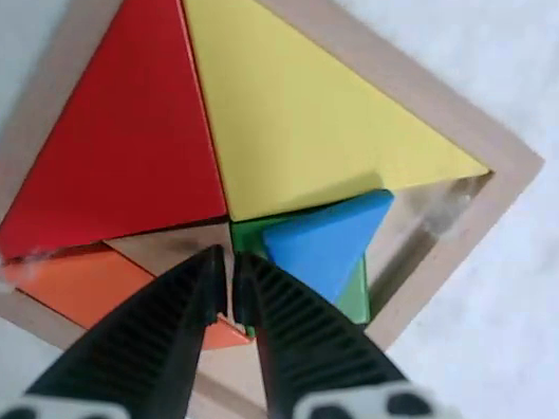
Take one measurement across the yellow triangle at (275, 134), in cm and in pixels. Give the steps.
Physical span ≈ 4.7 cm
Edges: (227, 202), (332, 56)
Apparent span = √((332 − 227)² + (202 − 56)²) = 180 px
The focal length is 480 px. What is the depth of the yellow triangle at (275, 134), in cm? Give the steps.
Depth = focal length × physical span ÷ apparent span = 480 × 4.7 ÷ 180 = 12.5 cm
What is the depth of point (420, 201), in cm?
13.9
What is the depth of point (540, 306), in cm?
15.3
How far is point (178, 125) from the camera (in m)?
0.126
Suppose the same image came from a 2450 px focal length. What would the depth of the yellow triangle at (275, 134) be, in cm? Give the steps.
Depth = focal length × physical span ÷ apparent span = 2450 × 4.7 ÷ 180 = 64.0 cm
